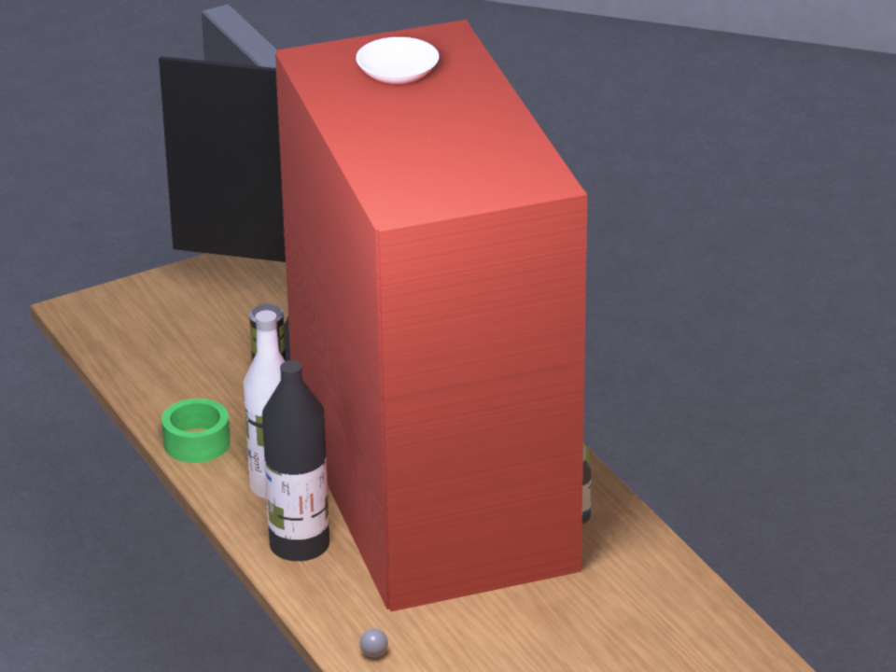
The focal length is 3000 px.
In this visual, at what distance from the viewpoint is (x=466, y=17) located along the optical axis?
7.550 metres

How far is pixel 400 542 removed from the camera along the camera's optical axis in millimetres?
4170

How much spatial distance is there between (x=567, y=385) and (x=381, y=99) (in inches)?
18.67

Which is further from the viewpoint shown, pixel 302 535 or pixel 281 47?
pixel 281 47

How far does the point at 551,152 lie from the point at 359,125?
27.1 cm

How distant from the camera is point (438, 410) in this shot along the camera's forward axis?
4.065 metres

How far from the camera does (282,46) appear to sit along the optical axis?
7.435 m

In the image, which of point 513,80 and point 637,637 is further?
point 513,80

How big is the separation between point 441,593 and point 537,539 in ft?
0.509

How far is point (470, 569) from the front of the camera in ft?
13.897

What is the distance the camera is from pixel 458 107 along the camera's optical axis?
13.602 ft

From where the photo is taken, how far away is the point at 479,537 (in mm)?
4208

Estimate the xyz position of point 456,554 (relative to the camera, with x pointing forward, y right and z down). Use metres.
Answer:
(4.213, 0.012, 0.307)

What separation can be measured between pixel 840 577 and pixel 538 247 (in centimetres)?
189.6

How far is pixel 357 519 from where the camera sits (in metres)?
4.321

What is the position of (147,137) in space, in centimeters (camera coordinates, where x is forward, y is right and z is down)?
(706.9, -70.9, -46.7)

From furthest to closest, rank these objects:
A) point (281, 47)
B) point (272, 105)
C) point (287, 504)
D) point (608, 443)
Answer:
point (281, 47)
point (608, 443)
point (272, 105)
point (287, 504)

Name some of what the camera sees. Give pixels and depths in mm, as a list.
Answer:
- ball (373,642): 4125 mm
- bowl (397,60): 4250 mm
